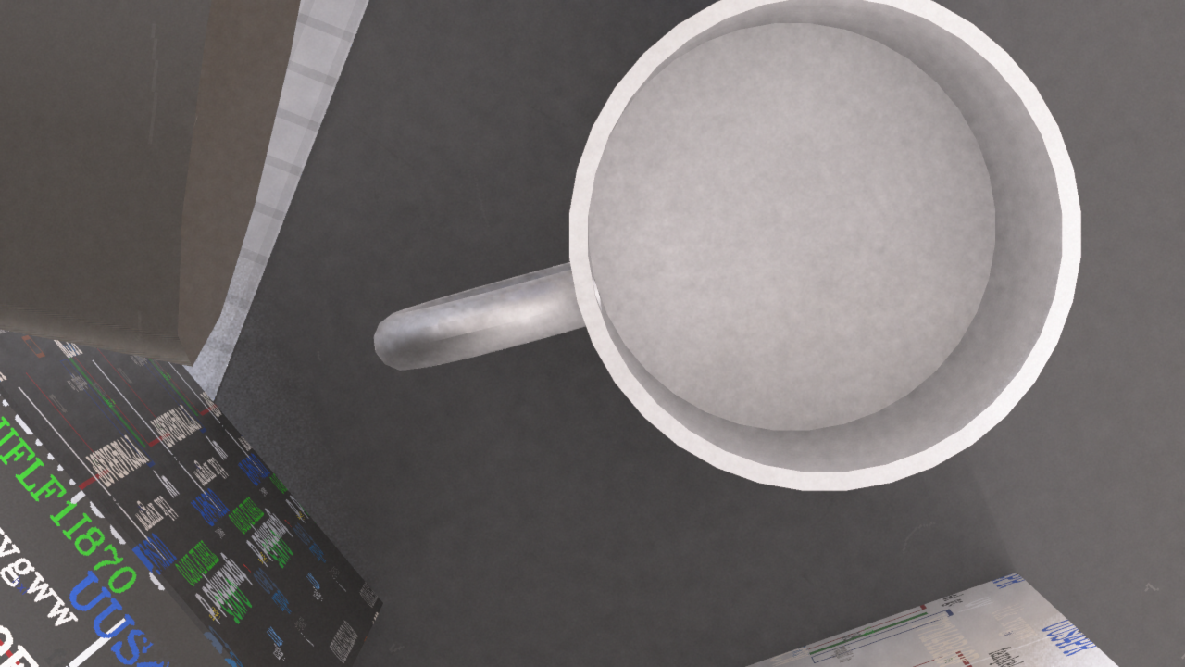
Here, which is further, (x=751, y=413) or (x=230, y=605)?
(x=751, y=413)

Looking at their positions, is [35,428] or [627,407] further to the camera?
[627,407]

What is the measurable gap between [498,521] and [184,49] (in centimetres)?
36.9

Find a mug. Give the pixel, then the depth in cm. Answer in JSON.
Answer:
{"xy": [804, 243], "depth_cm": 65.2}

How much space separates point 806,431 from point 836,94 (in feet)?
0.208

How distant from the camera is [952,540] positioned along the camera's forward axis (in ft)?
2.161

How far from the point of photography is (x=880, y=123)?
651 millimetres

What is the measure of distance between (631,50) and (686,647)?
11.4cm

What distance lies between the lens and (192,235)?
313mm

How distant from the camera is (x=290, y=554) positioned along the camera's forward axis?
60.2cm

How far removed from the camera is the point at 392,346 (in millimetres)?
585

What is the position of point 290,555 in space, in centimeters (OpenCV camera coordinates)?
(-5.2, 3.8, 60.1)

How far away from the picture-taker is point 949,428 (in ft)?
1.871

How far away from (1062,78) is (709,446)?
135mm

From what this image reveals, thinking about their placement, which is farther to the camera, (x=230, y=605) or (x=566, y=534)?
(x=566, y=534)

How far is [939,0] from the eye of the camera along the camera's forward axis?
0.654 m

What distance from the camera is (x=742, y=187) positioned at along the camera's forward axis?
2.138ft

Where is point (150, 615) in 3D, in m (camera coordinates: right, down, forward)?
(-0.062, 0.040, 0.486)
